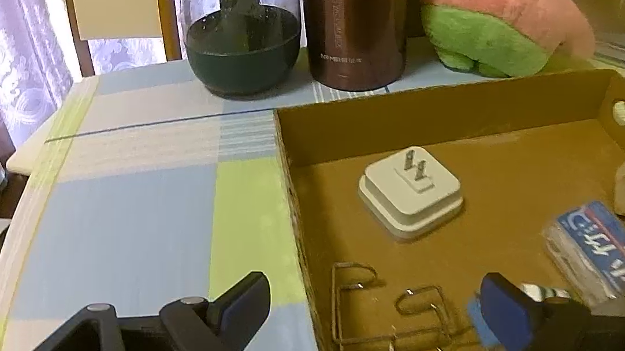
<question>Quick one: the white plug adapter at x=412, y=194 wider than 10 centimeters? Write 1 for yes and 0 for no.</question>
<answer>0</answer>
<question>To bring the white plug adapter to the cardboard tray at x=534, y=148, is the motion to the right or to the left in the image?</question>
<answer>Right.</answer>
